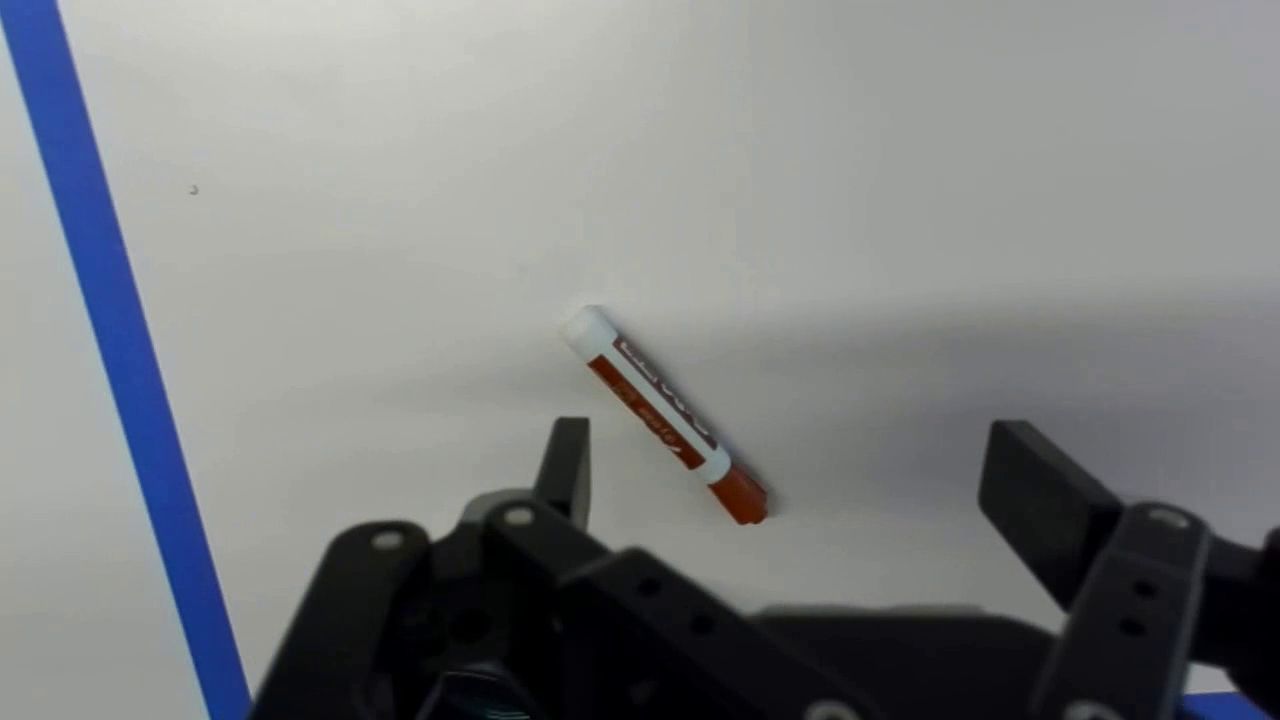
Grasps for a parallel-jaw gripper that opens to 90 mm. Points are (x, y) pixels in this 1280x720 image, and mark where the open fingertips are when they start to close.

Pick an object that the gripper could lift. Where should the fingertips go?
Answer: [[637, 446], [704, 388]]

